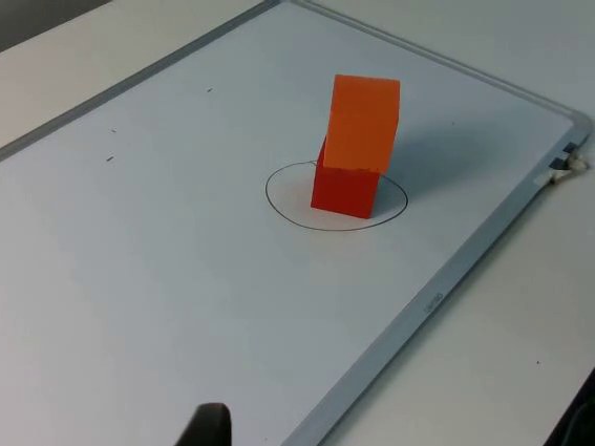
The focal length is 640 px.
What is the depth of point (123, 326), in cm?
45.9
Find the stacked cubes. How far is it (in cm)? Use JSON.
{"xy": [354, 147], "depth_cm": 48.1}
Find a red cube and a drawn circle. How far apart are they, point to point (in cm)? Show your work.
Red cube: at (345, 192), depth ≈ 51.3 cm
Drawn circle: at (285, 209), depth ≈ 53.7 cm
Gap in the image plane ≈ 4.8 cm
Depth gap = 53.7 - 51.3 = 2.4 cm
Straight-line distance = sqrt(gap in the image plane^2 + depth gap^2) = sqrt(4.8^2 + 2.4^2) = 5.4 cm
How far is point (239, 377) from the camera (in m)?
0.432
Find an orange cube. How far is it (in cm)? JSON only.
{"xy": [364, 122], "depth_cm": 46.7}
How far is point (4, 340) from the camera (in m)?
0.452
